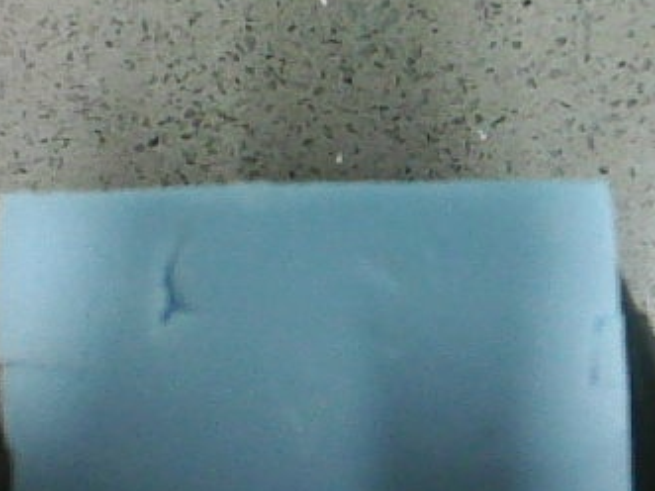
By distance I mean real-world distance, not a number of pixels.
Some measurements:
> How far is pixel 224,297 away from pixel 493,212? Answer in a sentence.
I get 0.025m.
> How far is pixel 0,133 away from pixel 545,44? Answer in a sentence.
I get 0.137m.
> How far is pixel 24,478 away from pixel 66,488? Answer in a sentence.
I get 0.004m.
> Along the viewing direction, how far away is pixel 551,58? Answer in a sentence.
The camera is 0.220m from pixel 551,58.
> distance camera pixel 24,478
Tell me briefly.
Approximately 0.091m.
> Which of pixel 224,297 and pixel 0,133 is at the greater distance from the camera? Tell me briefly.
Pixel 0,133.
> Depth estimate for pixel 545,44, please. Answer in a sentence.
I'd say 0.220m.
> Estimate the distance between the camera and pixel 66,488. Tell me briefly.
Roughly 0.090m.
